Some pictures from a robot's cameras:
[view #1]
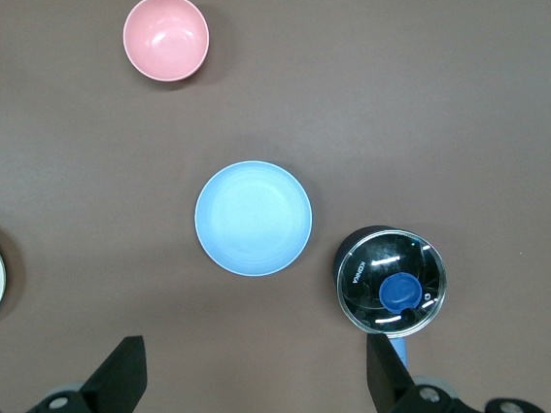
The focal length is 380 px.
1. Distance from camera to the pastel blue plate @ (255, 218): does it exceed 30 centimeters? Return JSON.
{"result": true}
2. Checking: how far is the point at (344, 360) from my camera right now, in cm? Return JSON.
{"result_cm": 68.4}
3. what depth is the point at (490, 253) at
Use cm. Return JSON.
{"result_cm": 66.1}
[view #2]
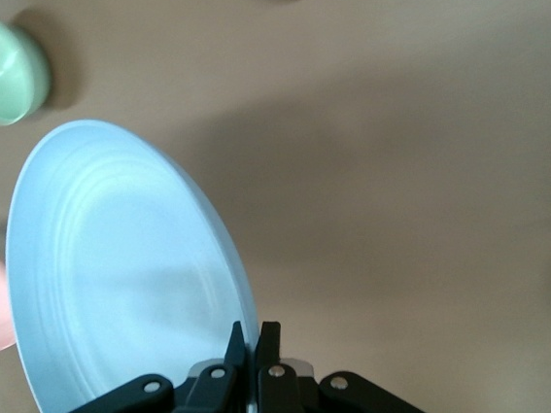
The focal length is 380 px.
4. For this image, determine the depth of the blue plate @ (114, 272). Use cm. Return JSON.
{"result_cm": 22.2}
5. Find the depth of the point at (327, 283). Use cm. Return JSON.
{"result_cm": 52.9}
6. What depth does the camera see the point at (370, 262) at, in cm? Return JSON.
{"result_cm": 49.3}
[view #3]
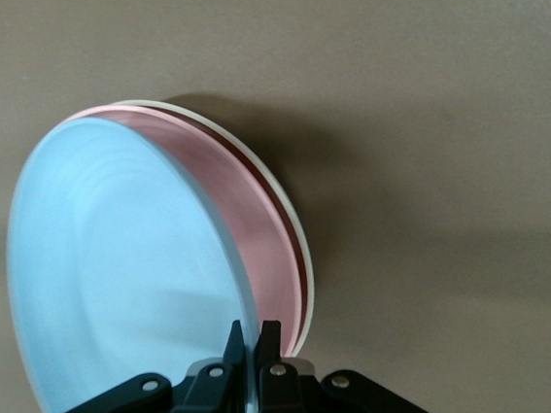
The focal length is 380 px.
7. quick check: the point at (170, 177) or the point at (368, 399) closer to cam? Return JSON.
{"result": "point at (368, 399)"}
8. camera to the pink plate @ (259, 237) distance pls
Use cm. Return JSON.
{"result_cm": 18.4}
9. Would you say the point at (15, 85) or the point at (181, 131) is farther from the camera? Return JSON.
{"result": "point at (15, 85)"}
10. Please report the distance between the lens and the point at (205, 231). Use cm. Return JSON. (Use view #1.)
{"result_cm": 65.1}
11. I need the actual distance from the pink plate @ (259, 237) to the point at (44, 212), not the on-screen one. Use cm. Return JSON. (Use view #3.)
{"result_cm": 13.1}
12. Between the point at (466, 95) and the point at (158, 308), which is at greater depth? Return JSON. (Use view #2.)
{"result": "point at (466, 95)"}
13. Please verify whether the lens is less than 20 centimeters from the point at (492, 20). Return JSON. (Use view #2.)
{"result": false}
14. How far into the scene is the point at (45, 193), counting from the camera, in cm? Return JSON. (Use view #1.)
{"result_cm": 66.9}
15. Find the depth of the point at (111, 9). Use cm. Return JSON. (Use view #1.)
{"result_cm": 64.0}
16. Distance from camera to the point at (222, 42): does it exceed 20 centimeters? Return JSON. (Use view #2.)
{"result": true}
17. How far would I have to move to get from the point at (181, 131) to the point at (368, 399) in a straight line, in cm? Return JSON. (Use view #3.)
{"result_cm": 15.1}
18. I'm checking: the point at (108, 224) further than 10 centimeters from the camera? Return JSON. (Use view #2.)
{"result": true}
